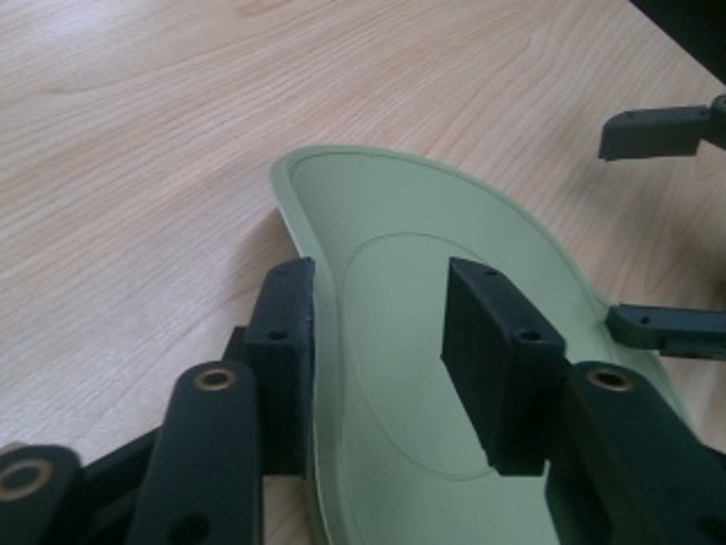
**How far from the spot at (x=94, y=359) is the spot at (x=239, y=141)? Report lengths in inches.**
3.8 in

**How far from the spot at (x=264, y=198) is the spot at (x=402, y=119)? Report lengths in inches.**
3.3 in

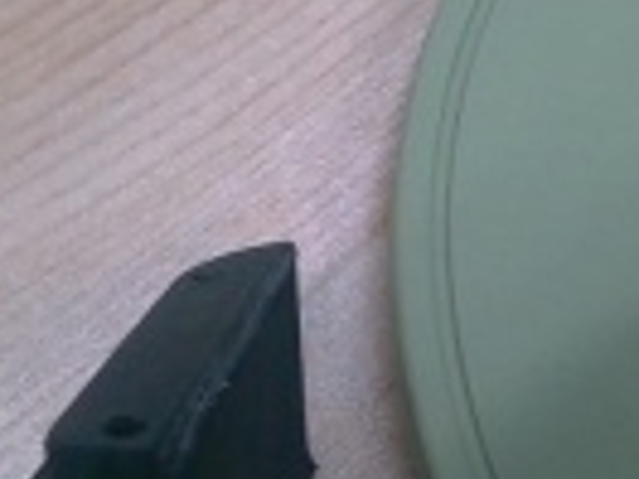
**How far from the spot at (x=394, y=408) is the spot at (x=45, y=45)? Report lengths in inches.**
2.2 in

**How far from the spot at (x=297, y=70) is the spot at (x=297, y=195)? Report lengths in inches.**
0.6 in

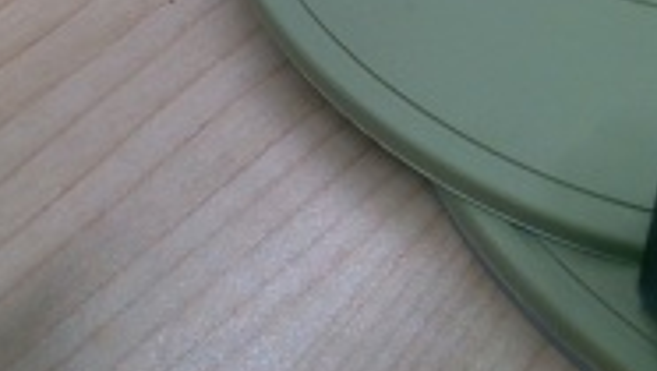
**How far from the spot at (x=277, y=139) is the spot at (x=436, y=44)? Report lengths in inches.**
1.2 in

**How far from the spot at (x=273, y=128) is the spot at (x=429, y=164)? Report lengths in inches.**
1.1 in

